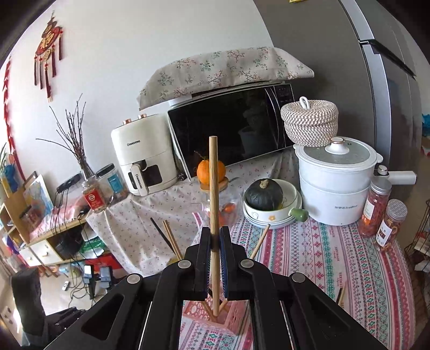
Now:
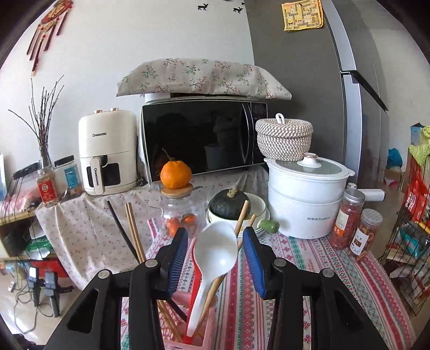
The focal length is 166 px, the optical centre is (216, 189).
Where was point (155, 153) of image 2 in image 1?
[189, 150]
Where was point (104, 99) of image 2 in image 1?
[129, 106]
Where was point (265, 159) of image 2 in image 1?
[294, 146]
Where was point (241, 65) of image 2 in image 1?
[255, 49]
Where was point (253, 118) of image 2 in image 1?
[279, 101]
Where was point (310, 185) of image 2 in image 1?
[336, 176]
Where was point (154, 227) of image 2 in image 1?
[199, 217]
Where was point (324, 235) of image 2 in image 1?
[354, 222]
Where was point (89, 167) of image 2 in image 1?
[130, 173]
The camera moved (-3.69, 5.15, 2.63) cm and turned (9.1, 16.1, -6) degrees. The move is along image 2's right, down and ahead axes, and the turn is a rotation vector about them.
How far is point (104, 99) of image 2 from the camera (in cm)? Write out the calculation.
Match in image 1: (129, 106)
Lens distortion: too large to triangulate
Estimated depth ≈ 56.0 cm
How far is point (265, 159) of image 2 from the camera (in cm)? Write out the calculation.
Match in image 1: (294, 146)
Lens distortion: too large to triangulate
Estimated depth ≈ 44.5 cm
